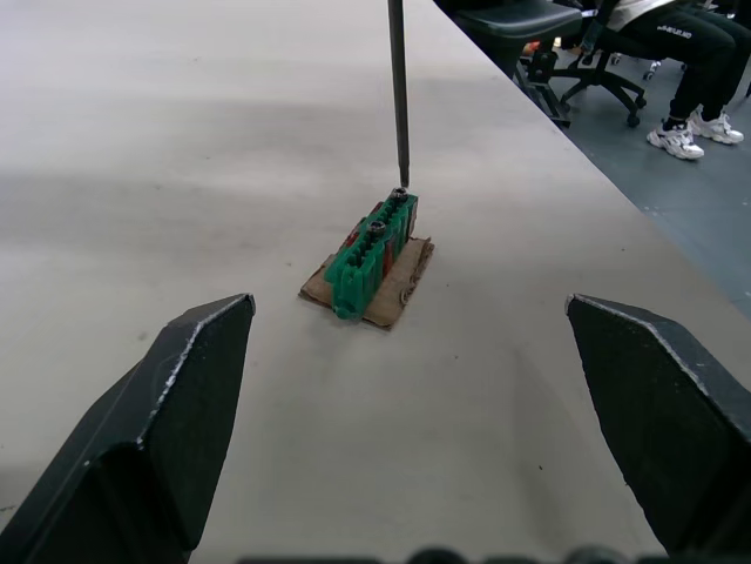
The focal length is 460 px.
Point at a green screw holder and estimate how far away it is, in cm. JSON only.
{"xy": [369, 253], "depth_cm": 12.0}
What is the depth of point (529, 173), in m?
0.192
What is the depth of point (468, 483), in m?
0.091
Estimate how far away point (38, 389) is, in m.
0.100
